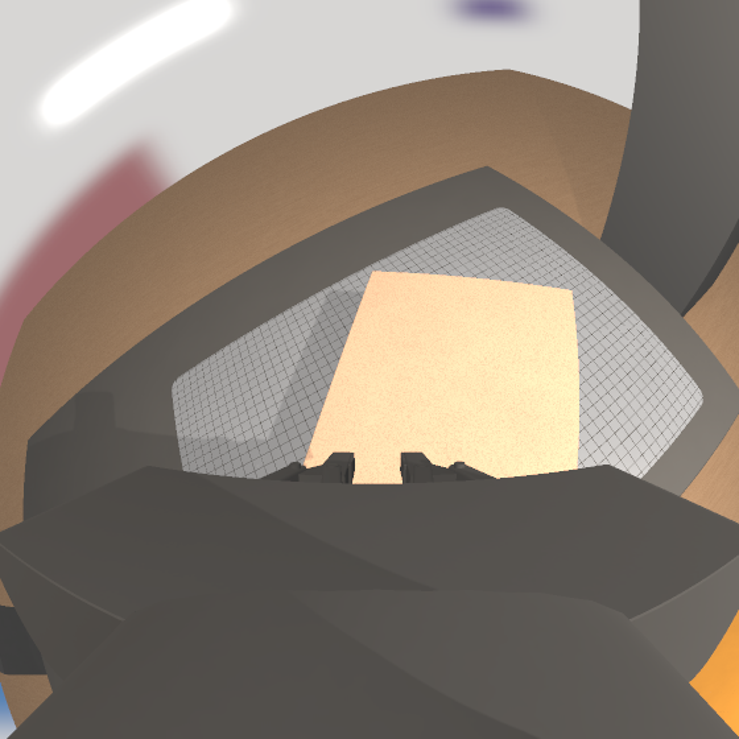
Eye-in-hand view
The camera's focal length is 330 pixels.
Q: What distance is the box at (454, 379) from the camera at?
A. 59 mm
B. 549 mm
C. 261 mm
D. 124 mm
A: C
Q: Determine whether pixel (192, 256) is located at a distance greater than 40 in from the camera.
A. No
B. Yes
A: B
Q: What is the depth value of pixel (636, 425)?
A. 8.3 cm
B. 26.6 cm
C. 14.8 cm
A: B
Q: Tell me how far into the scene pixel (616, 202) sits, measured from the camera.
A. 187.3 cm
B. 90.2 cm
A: B
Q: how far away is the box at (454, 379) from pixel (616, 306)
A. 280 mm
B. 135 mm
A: A
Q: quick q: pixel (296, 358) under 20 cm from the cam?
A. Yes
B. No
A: B
